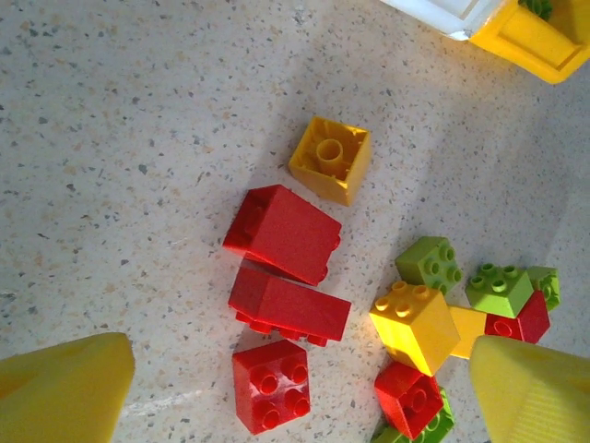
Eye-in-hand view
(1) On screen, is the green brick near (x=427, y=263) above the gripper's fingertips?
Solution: yes
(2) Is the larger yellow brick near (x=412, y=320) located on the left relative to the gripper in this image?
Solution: no
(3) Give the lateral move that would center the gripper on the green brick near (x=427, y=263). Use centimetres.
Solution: 7.7 cm right
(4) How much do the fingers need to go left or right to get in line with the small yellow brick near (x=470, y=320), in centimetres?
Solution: 11.0 cm right
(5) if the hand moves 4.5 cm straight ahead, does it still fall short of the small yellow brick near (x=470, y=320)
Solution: yes
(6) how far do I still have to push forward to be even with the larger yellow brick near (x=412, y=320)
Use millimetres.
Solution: 83 mm
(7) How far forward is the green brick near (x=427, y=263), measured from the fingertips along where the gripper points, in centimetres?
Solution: 11.6 cm
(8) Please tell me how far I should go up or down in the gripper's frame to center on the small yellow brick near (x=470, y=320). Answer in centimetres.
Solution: 8.9 cm down
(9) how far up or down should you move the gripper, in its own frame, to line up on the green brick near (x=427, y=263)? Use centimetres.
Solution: 4.9 cm down
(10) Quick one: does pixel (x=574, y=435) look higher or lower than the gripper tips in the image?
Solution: lower
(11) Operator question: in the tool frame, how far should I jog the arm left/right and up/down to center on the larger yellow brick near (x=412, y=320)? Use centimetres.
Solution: 6.1 cm right / 6.4 cm down
